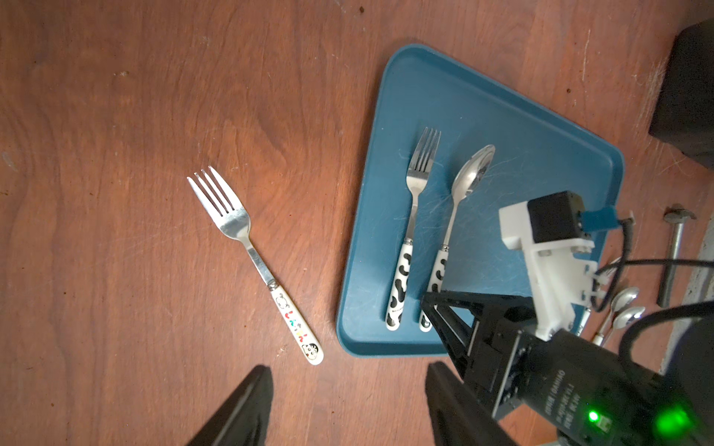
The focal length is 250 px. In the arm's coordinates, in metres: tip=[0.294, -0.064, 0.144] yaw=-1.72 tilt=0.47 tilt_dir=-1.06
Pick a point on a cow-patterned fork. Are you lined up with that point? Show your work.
Cow-patterned fork: at (425, 152)
Spot straight below the gripper: (296, 260)
Gap right in the image: about 0.120 m
Gap up in the image: about 0.086 m
Image right, in the arm's axes = (cos(yaw), sin(yaw)) = (cos(-1.72), sin(-1.72)) = (-0.149, -0.989)
Image up, in the arm's axes = (-sin(yaw), cos(yaw)) = (0.989, -0.149)
Move = gap right * image right + gap up * image up = 0.120 * (-0.149, -0.989) + 0.086 * (0.989, -0.149) = (0.067, -0.131) m
Target = tip + move = (0.294, -0.064) + (0.067, -0.131) = (0.361, -0.195) m
Length of the move = sqrt(0.067^2 + (-0.131)^2) = 0.147 m
Lined up (within 0.02 m)? 0.147 >= 0.02, so no
